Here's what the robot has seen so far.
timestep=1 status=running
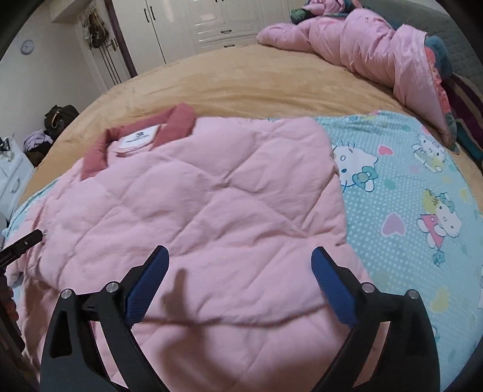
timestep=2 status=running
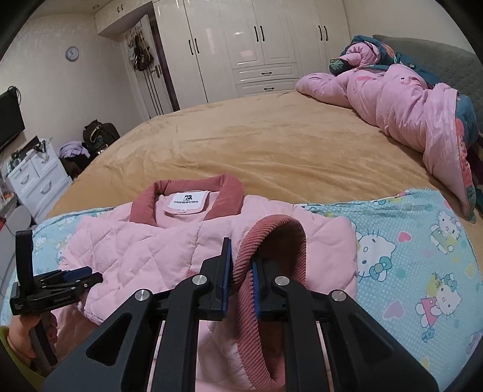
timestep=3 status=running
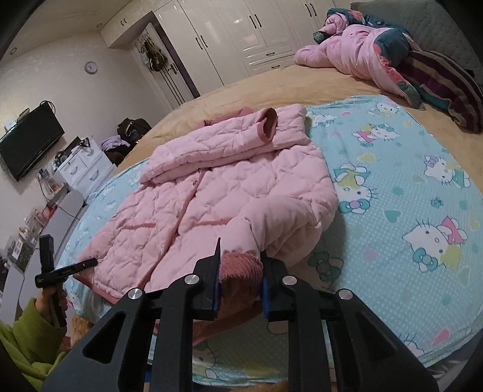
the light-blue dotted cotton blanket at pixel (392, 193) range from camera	22.2 cm
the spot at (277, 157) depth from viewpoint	35.8 cm
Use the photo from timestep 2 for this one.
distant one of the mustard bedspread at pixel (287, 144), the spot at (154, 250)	the mustard bedspread at pixel (287, 144)
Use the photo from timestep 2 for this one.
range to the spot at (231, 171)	44.6 cm
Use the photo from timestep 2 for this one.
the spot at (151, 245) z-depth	20.1 cm
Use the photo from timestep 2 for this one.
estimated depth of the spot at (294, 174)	40.9 cm
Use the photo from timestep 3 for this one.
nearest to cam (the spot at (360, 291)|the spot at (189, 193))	the spot at (360, 291)
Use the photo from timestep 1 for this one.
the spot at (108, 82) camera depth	194.9 cm
